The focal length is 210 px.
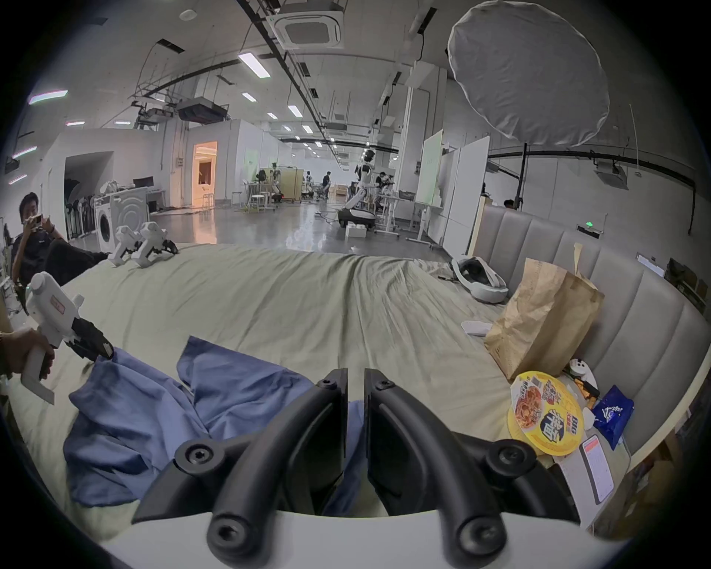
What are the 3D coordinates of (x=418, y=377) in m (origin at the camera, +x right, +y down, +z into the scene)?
(0.117, 0.170, 0.355)

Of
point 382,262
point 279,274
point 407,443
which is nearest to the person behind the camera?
point 407,443

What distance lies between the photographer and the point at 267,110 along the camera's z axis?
5080 millimetres

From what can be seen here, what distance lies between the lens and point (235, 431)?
21.1cm

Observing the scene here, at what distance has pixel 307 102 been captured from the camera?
5.00 meters

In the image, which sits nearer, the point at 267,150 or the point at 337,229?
the point at 337,229

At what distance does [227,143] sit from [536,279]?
7.86 m

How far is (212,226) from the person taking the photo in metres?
3.55

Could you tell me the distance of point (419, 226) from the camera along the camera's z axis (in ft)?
15.99

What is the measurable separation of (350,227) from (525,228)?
9.498 feet

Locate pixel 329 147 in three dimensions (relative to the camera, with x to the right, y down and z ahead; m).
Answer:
(-0.854, -4.498, 5.960)

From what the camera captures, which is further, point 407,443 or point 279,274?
point 279,274

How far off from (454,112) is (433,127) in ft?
4.56

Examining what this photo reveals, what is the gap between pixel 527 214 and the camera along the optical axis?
0.60 m

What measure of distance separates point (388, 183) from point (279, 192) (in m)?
3.97

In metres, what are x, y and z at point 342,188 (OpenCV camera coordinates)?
(-0.412, -3.040, 6.213)

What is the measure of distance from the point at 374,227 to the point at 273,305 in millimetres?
3946

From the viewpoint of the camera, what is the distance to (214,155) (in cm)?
506.8

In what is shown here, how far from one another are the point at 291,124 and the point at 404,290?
7.71 meters

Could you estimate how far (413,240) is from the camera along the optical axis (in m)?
3.72

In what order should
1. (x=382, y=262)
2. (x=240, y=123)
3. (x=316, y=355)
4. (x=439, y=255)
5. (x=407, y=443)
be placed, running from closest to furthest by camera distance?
(x=407, y=443)
(x=316, y=355)
(x=382, y=262)
(x=439, y=255)
(x=240, y=123)

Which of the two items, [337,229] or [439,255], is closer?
[439,255]

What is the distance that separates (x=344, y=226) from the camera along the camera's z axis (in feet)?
12.99
